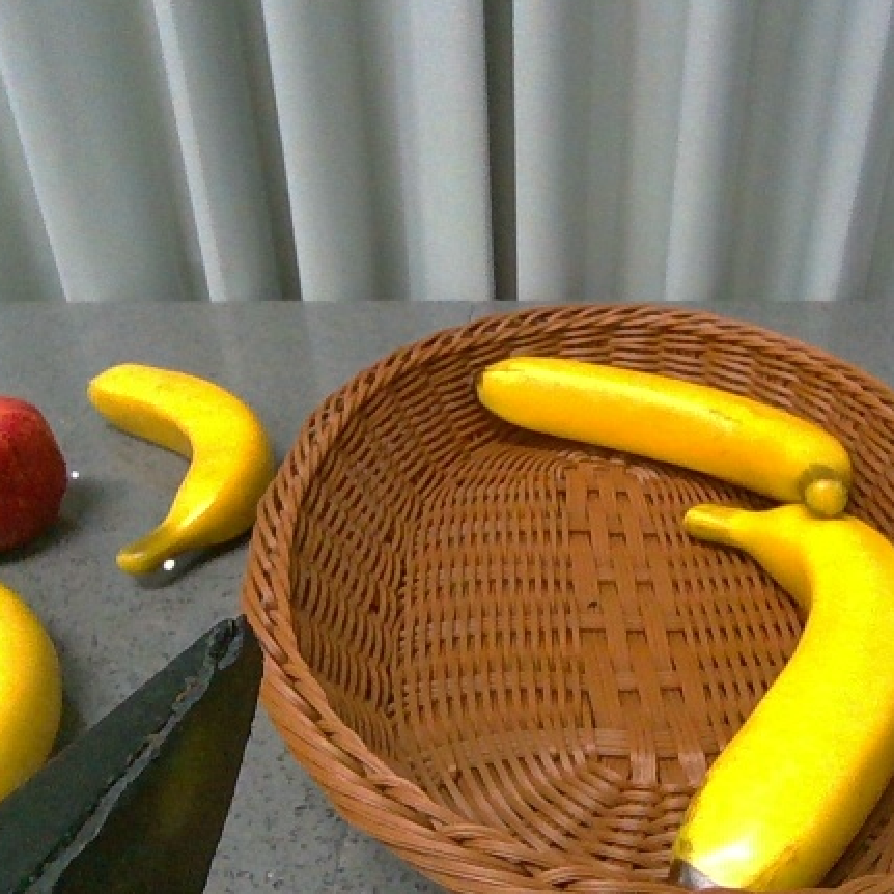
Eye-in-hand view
Edge to edge, the banana near (729, 436) spans 3.8 cm.
From the viewpoint of this photo, the brown woven wicker basket is 29.4 cm away.
